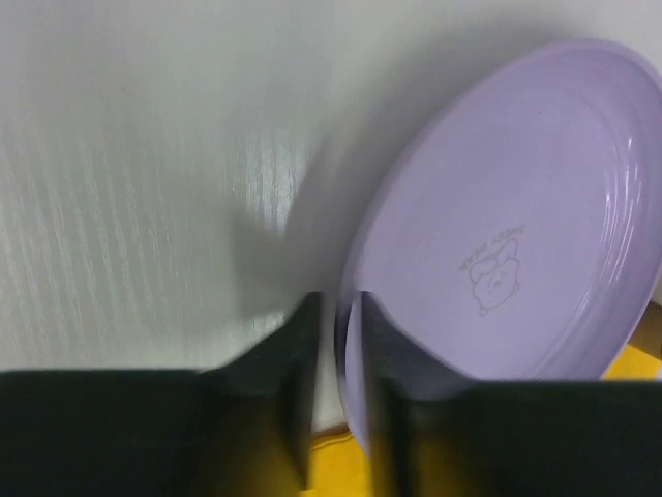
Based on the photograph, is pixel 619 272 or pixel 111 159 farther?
pixel 619 272

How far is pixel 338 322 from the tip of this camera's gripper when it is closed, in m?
0.010

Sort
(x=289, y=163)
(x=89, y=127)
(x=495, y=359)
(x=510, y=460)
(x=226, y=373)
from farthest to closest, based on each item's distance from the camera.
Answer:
(x=495, y=359) > (x=289, y=163) > (x=89, y=127) > (x=226, y=373) > (x=510, y=460)

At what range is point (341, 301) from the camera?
15.3 centimetres

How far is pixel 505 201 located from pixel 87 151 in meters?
0.149

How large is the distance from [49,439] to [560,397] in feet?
0.134

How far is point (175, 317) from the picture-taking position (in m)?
0.127

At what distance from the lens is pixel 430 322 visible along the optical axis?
0.175 m

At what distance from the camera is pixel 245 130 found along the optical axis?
116 millimetres

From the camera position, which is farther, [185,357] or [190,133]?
[185,357]

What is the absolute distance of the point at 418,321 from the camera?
171 mm

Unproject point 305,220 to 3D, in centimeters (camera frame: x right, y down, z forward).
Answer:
(-1.0, -1.0, 13.5)

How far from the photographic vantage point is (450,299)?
0.176m

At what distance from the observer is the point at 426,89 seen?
0.137 meters

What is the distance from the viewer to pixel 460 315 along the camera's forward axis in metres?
0.182

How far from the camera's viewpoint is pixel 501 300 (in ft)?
0.630

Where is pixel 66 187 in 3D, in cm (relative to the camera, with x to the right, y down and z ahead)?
(-6.9, -1.6, 10.2)

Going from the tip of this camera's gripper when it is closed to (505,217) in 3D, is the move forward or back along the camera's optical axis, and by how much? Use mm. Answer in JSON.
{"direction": "forward", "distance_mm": 23}

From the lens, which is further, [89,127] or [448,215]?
[448,215]

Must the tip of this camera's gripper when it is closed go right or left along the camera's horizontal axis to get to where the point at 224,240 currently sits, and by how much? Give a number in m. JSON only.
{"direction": "left", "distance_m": 0.035}

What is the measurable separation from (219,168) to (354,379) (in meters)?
0.099

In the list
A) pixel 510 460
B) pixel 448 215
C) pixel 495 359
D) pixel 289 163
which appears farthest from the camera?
pixel 495 359

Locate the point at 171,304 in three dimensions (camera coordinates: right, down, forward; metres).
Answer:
(-0.051, 0.017, 0.125)

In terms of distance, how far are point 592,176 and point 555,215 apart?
0.025 metres

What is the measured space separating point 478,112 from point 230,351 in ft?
0.398

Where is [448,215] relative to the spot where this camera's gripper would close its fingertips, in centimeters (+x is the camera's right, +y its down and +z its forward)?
(4.3, -3.2, 0.8)

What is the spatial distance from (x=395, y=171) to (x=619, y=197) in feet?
0.445
